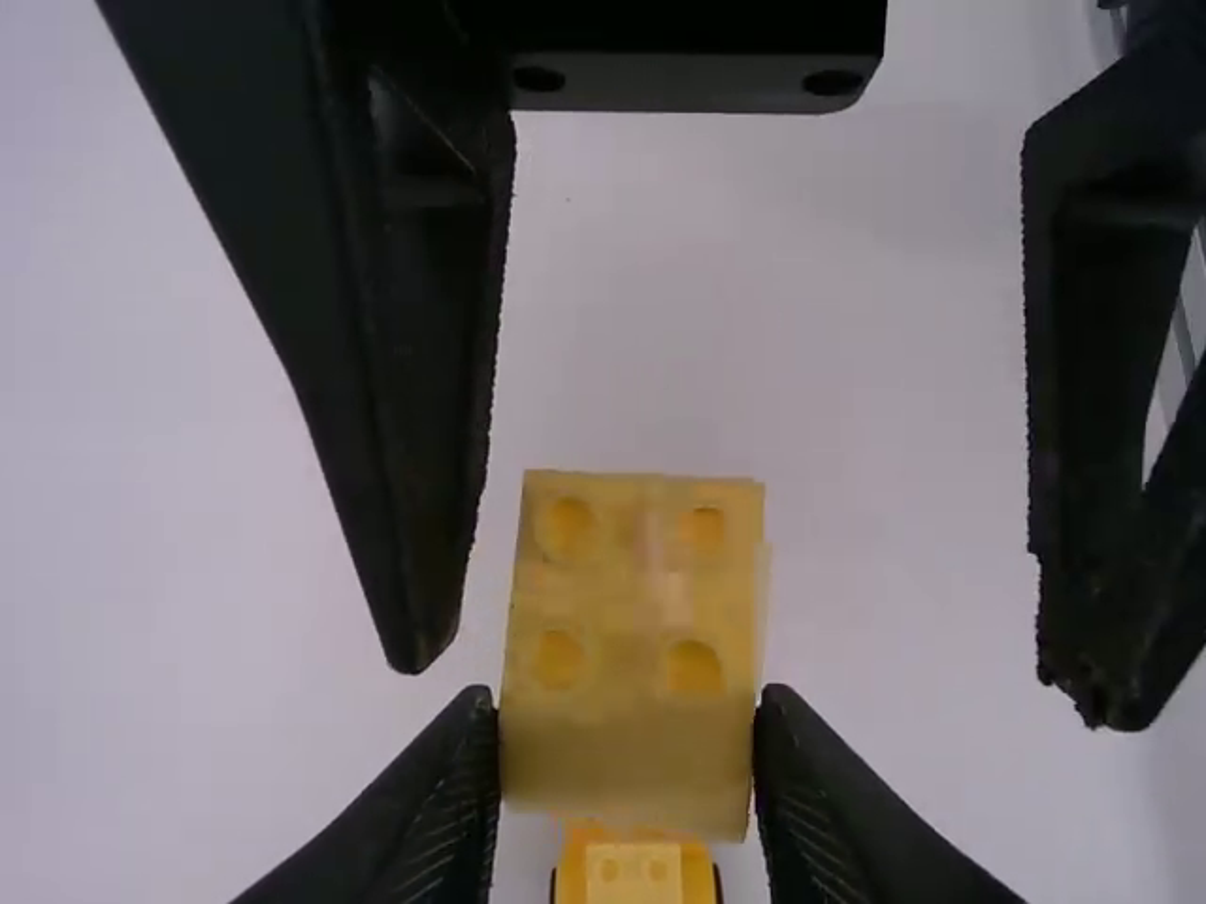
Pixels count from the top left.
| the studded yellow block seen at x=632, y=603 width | 0.031 meters |
